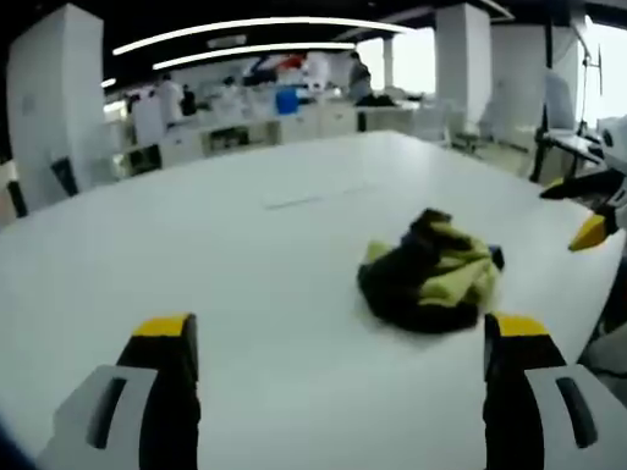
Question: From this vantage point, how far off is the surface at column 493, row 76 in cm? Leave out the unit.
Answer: 317.2

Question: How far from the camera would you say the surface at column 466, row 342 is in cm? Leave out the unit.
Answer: 23.4

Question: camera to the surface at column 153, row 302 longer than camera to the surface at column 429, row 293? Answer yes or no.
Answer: yes

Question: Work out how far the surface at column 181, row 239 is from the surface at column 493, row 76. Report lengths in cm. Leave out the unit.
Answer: 522.9

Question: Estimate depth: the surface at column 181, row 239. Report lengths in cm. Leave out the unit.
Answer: 47.4

